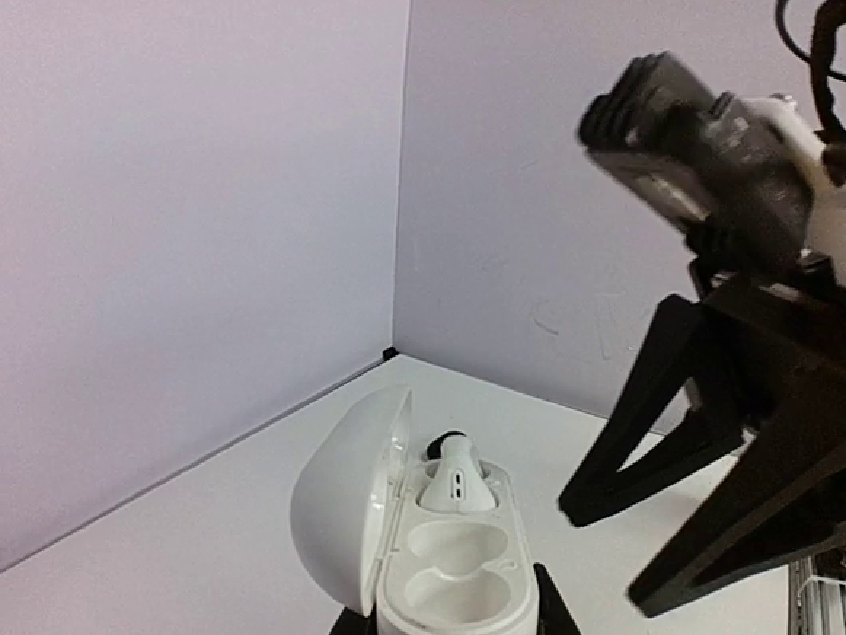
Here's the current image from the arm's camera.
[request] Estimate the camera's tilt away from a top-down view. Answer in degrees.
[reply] 70
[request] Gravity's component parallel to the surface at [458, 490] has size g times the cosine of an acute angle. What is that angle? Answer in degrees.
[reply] 67
